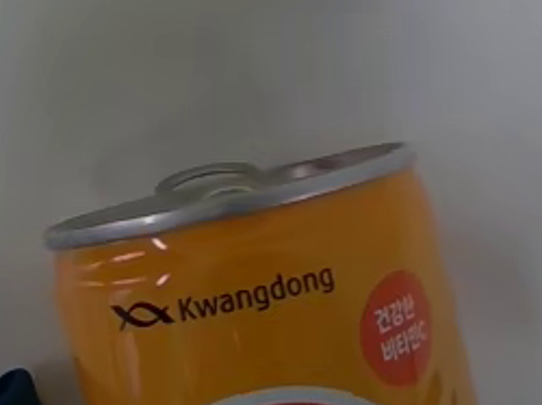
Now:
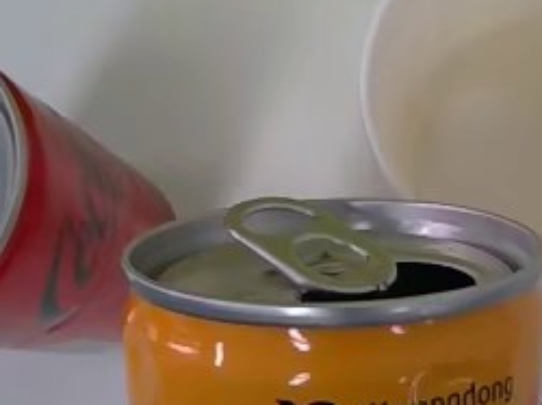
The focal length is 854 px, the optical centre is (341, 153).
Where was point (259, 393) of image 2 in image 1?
moved
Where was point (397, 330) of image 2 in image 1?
moved
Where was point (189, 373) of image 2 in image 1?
moved
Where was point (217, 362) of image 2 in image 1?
moved
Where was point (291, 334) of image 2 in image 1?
moved
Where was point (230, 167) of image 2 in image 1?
out of view
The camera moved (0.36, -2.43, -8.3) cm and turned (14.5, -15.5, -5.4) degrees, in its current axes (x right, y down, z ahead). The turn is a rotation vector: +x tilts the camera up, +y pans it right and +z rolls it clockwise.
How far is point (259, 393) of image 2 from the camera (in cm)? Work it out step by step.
Same point in image 1: it moved, so can't triangulate
Depth ≈ 8.6 cm
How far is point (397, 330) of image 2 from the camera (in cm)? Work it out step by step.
Same point in image 1: it moved, so can't triangulate
Depth ≈ 8.6 cm
